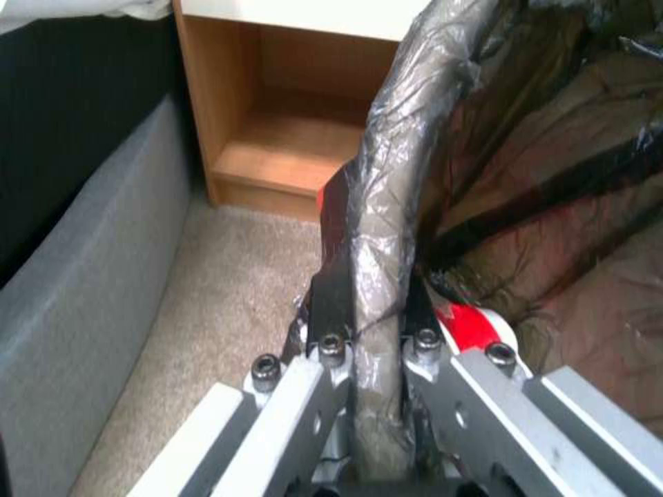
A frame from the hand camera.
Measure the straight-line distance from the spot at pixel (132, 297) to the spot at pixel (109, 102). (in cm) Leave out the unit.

18.9

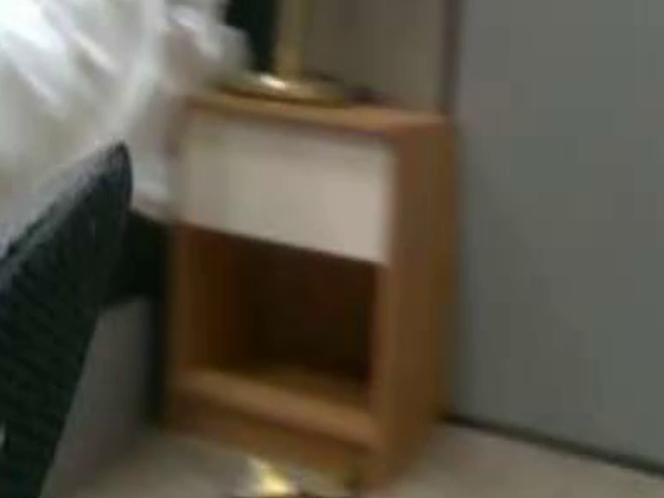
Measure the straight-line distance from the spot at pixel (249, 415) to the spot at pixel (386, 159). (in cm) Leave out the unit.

43.0

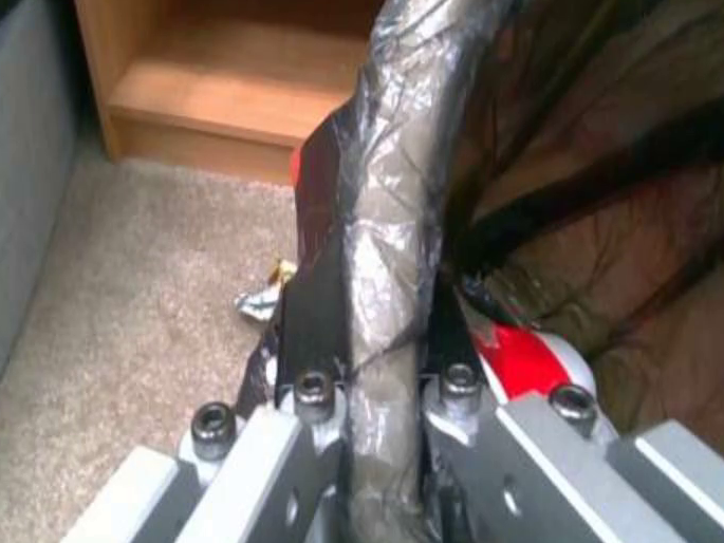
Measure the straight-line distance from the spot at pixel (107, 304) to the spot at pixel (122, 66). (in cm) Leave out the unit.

23.1

